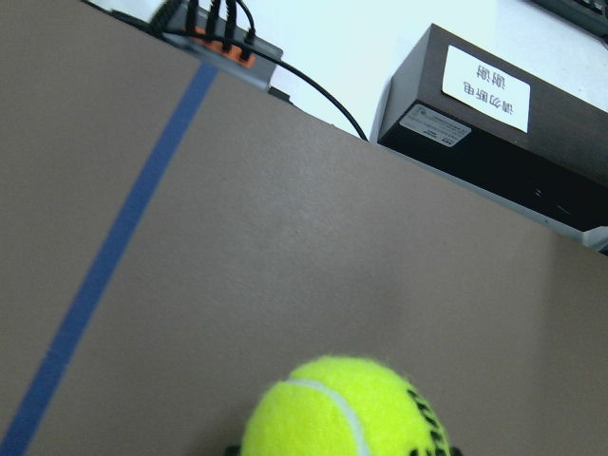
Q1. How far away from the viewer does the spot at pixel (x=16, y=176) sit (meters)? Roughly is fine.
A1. Approx. 0.19 meters

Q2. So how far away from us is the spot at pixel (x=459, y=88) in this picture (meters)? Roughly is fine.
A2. Approx. 0.34 meters

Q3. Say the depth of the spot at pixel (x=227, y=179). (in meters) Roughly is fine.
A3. Approx. 0.22 meters

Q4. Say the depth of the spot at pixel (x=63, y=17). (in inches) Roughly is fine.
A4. Approx. 9 inches

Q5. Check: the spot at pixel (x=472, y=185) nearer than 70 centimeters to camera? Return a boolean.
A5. True

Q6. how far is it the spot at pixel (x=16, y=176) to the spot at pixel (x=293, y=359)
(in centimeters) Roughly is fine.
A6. Approx. 15 centimeters

